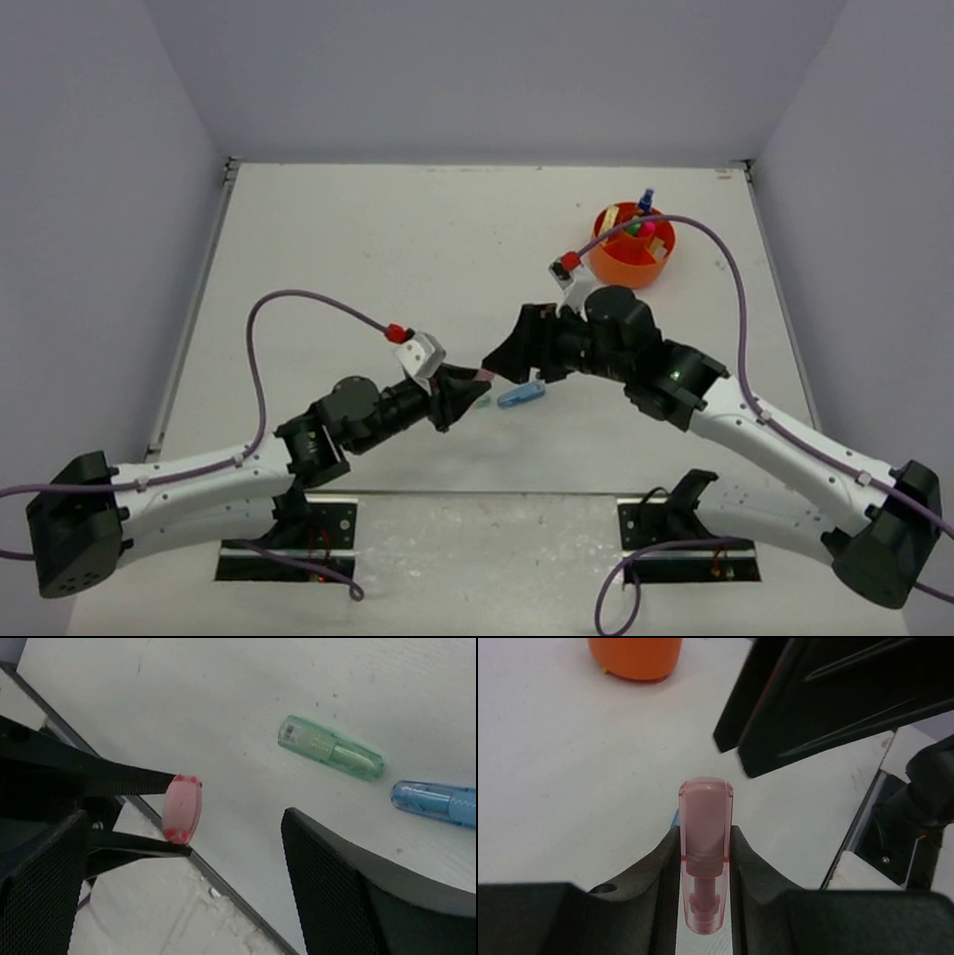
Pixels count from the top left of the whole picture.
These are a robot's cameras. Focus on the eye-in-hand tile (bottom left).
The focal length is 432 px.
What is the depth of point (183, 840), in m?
0.18
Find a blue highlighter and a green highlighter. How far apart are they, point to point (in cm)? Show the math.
Blue highlighter: pixel (461, 806), depth ~ 26.3 cm
Green highlighter: pixel (329, 746), depth ~ 32.0 cm
Gap in the image plane ~ 7.4 cm
Depth gap = 32.0 - 26.3 = 5.7 cm
Total distance = sqrt(gap in the image plane**2 + depth gap**2) = sqrt(7.4**2 + 5.7**2) = 9.3 cm
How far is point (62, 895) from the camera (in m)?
0.12
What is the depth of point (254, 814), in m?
0.37
